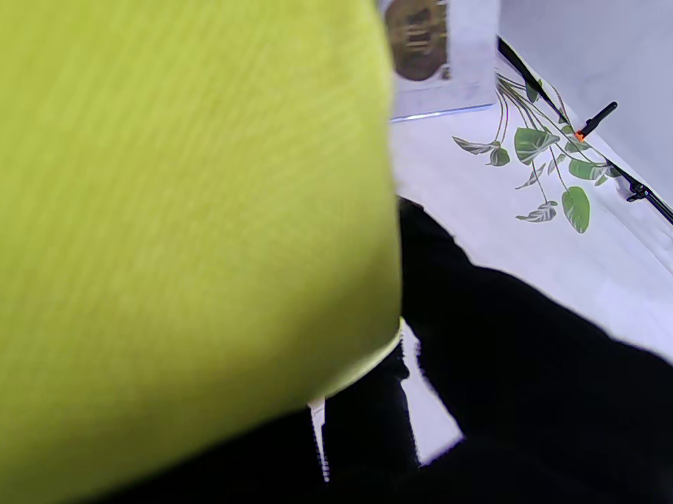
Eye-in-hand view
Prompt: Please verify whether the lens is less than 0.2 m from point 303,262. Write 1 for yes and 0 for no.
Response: 1

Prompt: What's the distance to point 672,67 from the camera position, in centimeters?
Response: Approximately 77.5 cm

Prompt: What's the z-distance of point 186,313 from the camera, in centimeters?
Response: Approximately 6.9 cm

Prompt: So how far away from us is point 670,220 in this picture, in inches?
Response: Approximately 34.2 in

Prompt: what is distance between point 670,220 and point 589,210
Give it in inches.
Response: Approximately 7.4 in

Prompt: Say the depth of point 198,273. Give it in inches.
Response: Approximately 2.8 in

